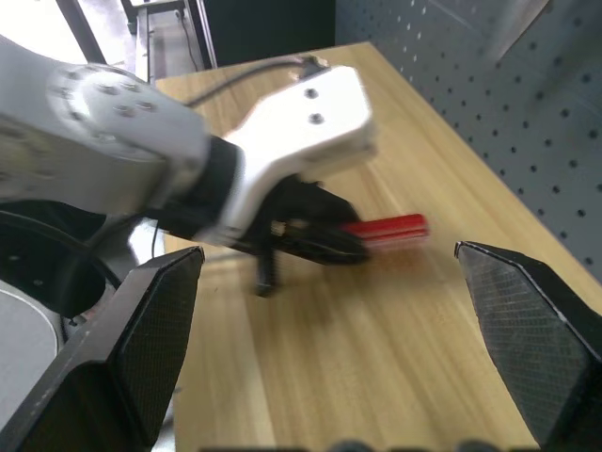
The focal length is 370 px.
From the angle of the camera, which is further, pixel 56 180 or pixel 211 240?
pixel 211 240

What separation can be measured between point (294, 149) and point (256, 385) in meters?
0.14

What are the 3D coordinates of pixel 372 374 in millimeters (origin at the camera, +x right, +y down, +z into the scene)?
(45, 88, 218)

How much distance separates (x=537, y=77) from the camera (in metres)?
0.25

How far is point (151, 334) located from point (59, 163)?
108 millimetres

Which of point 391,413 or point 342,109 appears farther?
point 391,413

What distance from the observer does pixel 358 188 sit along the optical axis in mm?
318

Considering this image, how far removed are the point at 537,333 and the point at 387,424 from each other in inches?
6.18

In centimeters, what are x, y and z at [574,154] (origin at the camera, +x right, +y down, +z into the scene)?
(18.3, -4.7, 24.1)

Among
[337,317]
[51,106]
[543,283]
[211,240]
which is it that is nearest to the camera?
[543,283]

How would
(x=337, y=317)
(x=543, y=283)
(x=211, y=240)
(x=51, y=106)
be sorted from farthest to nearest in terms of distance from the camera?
(x=337, y=317) > (x=211, y=240) > (x=51, y=106) > (x=543, y=283)

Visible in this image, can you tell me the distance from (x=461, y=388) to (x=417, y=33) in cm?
34.3

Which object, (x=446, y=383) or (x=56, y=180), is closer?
(x=56, y=180)

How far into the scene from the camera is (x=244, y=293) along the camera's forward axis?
10.17 inches

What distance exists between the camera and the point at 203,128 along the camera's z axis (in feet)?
0.60

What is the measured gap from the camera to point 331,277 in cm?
26.1

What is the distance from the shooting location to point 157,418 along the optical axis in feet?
0.24

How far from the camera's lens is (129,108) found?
0.514ft

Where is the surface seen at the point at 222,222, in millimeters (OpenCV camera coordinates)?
(-37, -2, 185)

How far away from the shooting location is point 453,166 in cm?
33.0

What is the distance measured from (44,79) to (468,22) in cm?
31.5

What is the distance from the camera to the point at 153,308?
0.07 m
